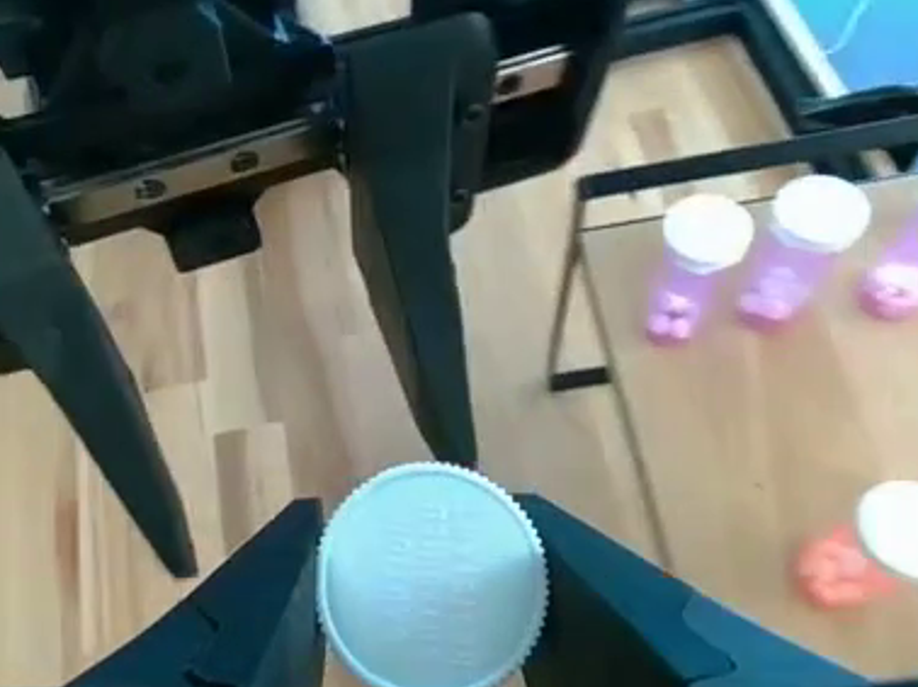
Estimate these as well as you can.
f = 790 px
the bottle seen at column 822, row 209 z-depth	0.248 m
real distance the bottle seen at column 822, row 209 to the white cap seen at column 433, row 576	0.227 m
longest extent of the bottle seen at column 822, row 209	0.061 m
